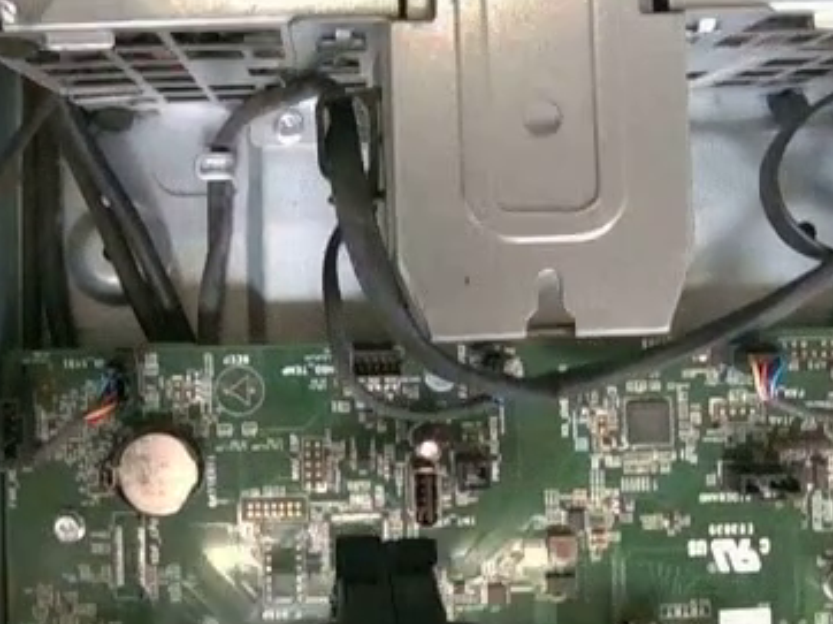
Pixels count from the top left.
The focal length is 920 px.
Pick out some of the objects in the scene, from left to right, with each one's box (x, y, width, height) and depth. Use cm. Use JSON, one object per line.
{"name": "black cable", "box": [18, 97, 37, 251], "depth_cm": 24.0}
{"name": "black cable", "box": [23, 129, 53, 219], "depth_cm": 24.3}
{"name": "black cable", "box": [53, 104, 140, 239], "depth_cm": 23.9}
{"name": "black cable", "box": [196, 74, 145, 269], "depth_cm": 24.0}
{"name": "black cable", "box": [322, 230, 170, 194], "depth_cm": 22.7}
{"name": "black plastic connector", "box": [352, 343, 53, 39], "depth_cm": 22.7}

